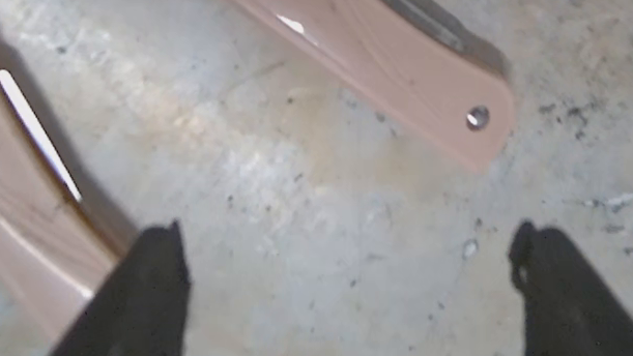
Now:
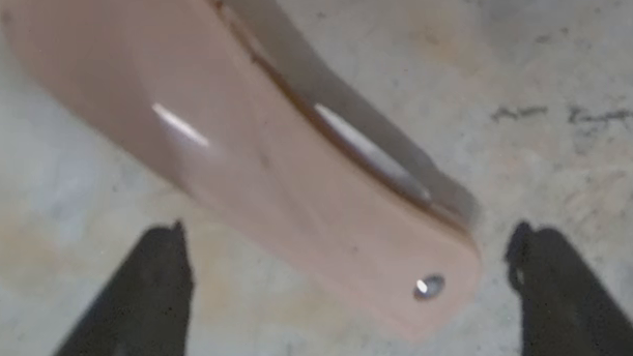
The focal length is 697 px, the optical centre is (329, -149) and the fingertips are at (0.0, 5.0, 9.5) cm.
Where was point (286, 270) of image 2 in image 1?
[371, 127]
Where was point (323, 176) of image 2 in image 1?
[376, 23]
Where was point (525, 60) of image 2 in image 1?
out of view
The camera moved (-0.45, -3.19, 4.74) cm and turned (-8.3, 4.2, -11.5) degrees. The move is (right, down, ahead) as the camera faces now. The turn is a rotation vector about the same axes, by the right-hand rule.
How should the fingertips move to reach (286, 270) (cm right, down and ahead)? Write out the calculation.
Match in image 1: (371, 127)
Lens distortion: small
Without the rotation = (371, 127) rotated by (8.3, -4.2, 11.5) degrees = (276, 14)
Disparity in y = 14 - 270 = -256 px
Pixels from centre = 14 - (-149) = 163 px
Depth = (focal length * move down - pixels from centre * move ahead) / disparity = (697 * (-3.19) - 163 * 4.74) / (-256) = (-2223.43 - 772.62) / (-256) = -2996.05 / (-256) = 11.7 cm
Right of the camera: about -0.7 cm
Down from the camera: about 6.6 cm
Offset = (right, down, depth) - fingertips = (-0.7, 6.6, 11.7) - (0.0, 5.0, 9.5) = (-0.7, 1.6, 2.2) cm
Would closing now pinch that exact spot? no
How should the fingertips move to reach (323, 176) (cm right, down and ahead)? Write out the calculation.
Match in image 1: (376, 23)
Lens distortion: small
Without the rotation = (376, 23) rotated by (8.3, -4.2, 11.5) degrees = (300, -80)
Disparity in y = -80 - 176 = -256 px
Pixels from centre = -80 - (-149) = 69 px
Depth = (focal length * move down - pixels from centre * move ahead) / disparity = (697 * (-3.19) - 69 * 4.74) / (-256) = (-2223.43 - 327.06) / (-256) = -2550.49 / (-256) = 10.0 cm
Right of the camera: about -0.1 cm
Down from the camera: about 4.3 cm
Offset = (right, down, depth) - fingertips = (-0.1, 4.3, 10.0) - (0.0, 5.0, 9.5) = (-0.1, -0.7, 0.5) cm
Would closing now pinch that exact spot? maybe
